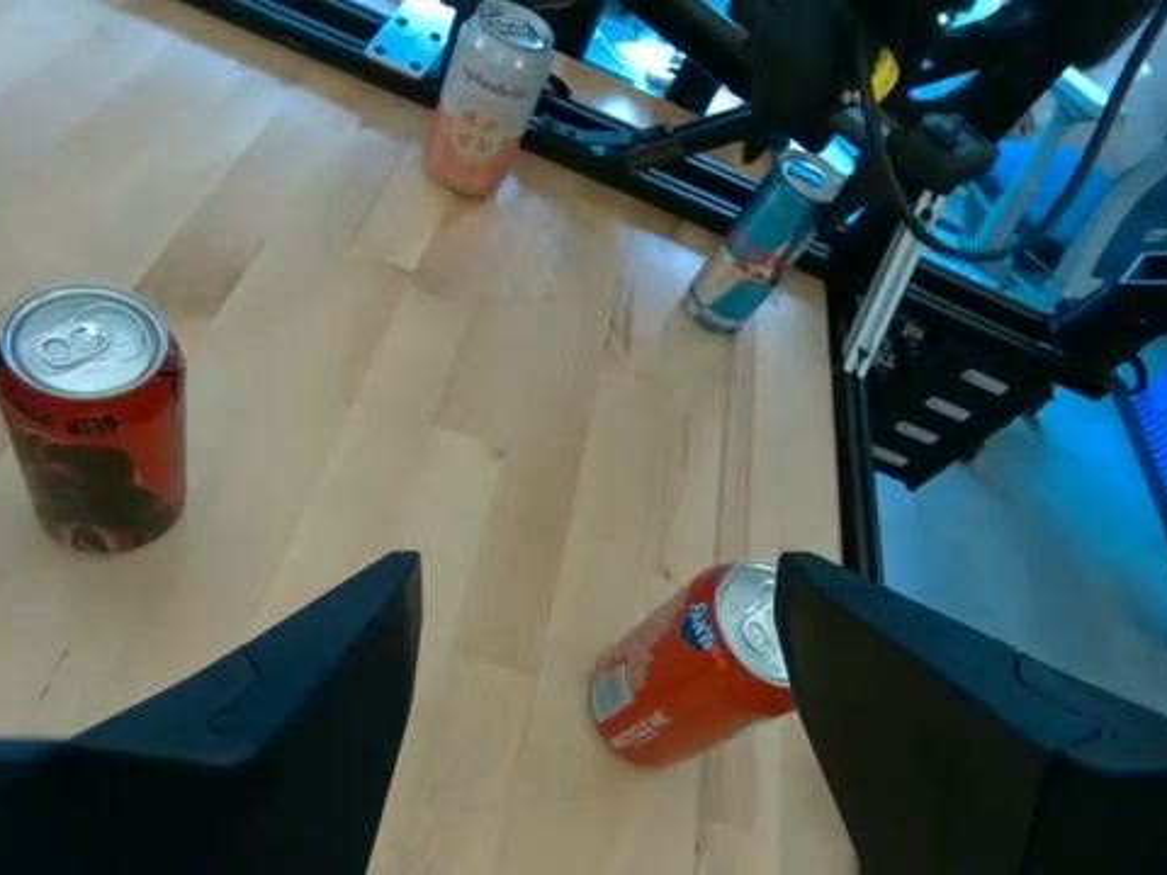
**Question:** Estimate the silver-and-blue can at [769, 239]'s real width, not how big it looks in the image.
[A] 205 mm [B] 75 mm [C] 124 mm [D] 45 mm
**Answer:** D

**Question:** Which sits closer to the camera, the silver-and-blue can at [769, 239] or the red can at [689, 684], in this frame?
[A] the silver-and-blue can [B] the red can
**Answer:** B

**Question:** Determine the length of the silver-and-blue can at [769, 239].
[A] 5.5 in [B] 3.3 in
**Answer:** A

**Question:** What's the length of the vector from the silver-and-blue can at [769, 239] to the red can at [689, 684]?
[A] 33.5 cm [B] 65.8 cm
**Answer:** A

